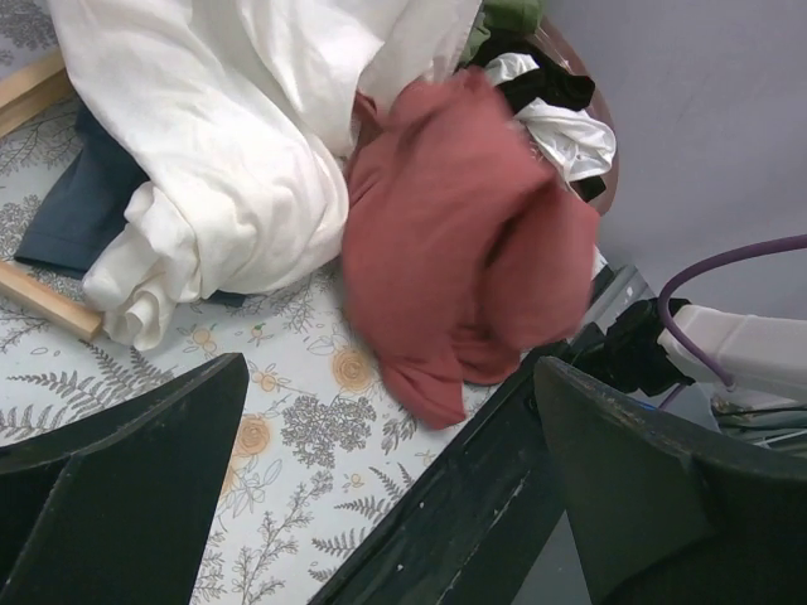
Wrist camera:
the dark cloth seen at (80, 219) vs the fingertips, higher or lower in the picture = higher
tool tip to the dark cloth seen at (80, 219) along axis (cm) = 17.6
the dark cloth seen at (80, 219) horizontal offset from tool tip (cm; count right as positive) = -21.3
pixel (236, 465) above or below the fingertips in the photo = below
